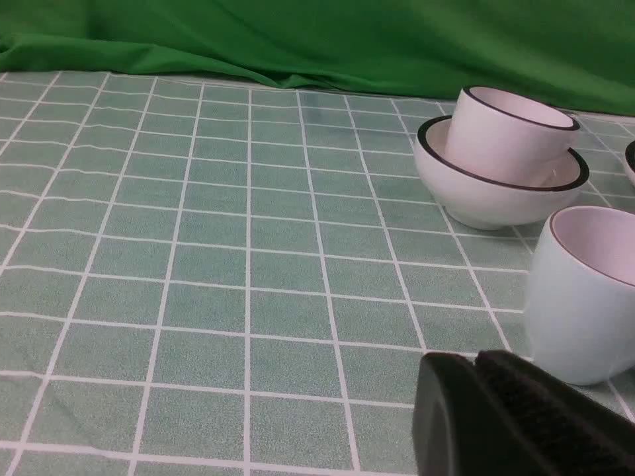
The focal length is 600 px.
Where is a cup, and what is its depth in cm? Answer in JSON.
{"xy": [594, 298], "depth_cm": 26.7}
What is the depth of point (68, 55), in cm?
58.3
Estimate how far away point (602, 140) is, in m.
0.575
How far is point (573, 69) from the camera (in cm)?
61.7
